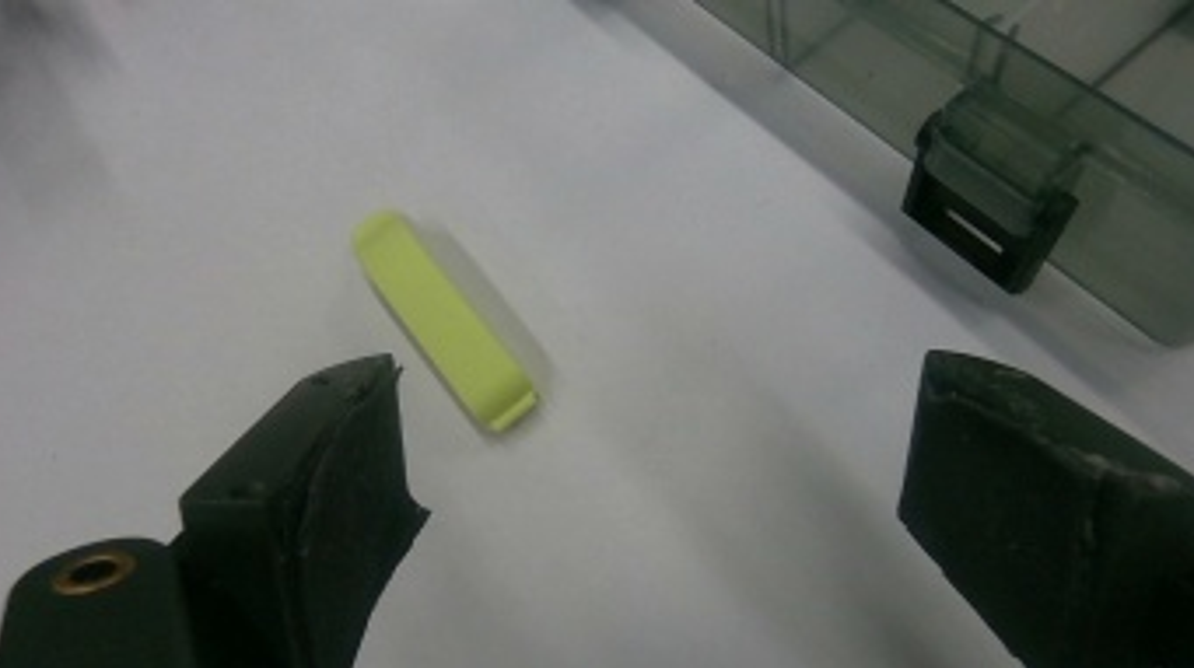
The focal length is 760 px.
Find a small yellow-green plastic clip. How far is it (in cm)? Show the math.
Location: (481, 372)
Edges: (416, 340), (465, 302)
Apparent size = √((465 - 416)² + (340 - 302)²) = 62 px
Actual size ≈ 1.3 cm
Distance = focal length × actual size / apparent size = 760 × 1.3 / 62 = 15.9 cm
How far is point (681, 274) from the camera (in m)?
0.158
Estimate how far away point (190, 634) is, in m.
0.063
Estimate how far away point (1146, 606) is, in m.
0.072
